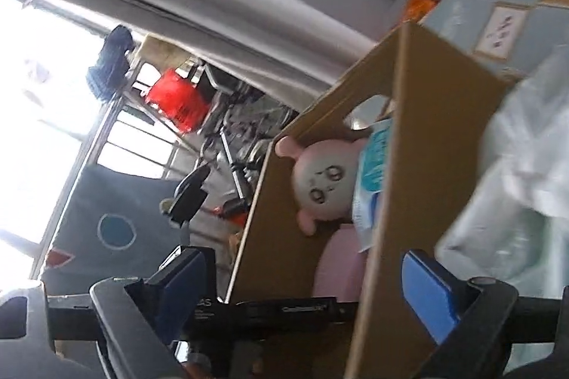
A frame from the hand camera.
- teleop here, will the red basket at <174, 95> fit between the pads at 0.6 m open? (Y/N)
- Y
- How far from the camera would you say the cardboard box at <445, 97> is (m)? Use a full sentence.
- The z-distance from the camera to the cardboard box at <445, 97> is 0.35 m.
